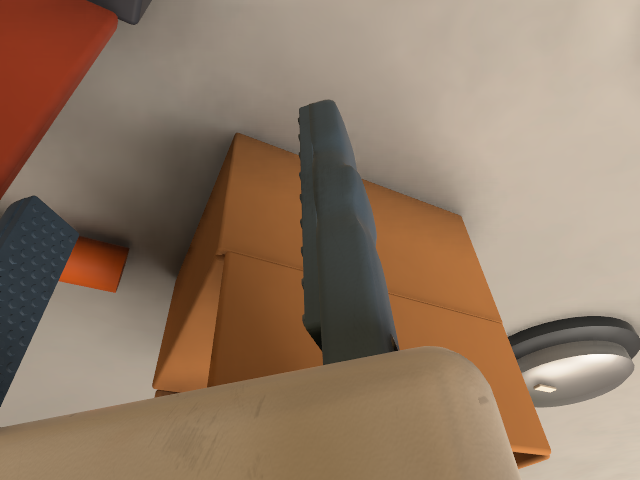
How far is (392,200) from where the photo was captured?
0.240 meters

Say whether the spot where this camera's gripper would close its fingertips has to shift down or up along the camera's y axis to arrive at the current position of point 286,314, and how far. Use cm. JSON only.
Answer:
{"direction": "down", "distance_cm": 6.0}

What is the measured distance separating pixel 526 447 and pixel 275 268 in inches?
4.82

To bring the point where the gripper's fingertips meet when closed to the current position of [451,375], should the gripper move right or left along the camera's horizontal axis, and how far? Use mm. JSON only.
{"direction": "right", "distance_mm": 20}

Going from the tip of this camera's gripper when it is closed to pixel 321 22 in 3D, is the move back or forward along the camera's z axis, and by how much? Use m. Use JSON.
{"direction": "forward", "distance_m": 0.044}

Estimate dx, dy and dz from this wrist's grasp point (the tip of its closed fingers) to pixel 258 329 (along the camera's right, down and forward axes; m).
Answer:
(-0.017, 0.064, 0.011)

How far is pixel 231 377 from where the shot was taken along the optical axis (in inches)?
5.06

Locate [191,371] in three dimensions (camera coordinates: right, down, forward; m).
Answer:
(-0.072, 0.073, 0.233)

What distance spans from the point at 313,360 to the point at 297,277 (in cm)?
3.5

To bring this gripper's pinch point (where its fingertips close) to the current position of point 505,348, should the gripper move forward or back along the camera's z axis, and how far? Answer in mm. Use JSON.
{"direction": "forward", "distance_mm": 66}

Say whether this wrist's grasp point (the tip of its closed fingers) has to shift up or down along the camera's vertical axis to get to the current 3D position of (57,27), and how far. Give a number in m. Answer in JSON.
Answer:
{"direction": "up", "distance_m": 0.021}

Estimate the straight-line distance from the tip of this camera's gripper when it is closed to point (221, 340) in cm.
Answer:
7.1

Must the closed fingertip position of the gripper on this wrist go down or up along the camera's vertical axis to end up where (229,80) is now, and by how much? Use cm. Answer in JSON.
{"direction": "up", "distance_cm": 4.1}

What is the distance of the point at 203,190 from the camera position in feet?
0.794

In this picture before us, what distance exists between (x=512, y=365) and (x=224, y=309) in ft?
0.448

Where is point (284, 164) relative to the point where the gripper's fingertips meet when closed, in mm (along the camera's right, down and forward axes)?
(-15, -6, 81)

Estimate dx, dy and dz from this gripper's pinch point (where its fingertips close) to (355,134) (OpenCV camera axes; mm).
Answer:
(22, -22, 86)

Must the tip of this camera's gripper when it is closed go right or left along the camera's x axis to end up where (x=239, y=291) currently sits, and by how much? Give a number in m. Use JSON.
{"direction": "left", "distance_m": 0.025}

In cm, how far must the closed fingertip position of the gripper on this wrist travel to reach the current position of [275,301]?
6.1

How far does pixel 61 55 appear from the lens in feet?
0.329
